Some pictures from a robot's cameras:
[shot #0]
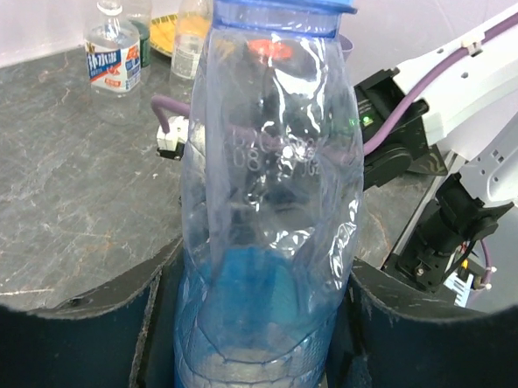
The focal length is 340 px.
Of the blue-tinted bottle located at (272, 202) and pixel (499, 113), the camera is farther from pixel (499, 113).
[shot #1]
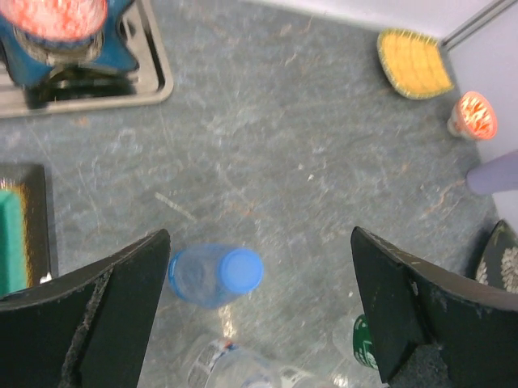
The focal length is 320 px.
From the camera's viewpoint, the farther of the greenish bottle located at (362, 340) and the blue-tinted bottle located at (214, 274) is the greenish bottle.
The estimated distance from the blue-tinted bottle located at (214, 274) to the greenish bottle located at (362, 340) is 26 cm.
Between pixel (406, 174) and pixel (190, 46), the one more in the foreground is pixel (190, 46).
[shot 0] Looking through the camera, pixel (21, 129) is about 52 cm away.
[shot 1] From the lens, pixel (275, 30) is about 60 cm away.
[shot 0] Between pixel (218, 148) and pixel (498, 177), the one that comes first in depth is pixel (218, 148).
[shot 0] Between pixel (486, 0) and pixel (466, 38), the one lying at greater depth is pixel (486, 0).
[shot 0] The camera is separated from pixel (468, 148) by 77 cm.
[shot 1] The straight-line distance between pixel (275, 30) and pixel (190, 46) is 18 cm.
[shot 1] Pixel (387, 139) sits 64 cm from the camera.
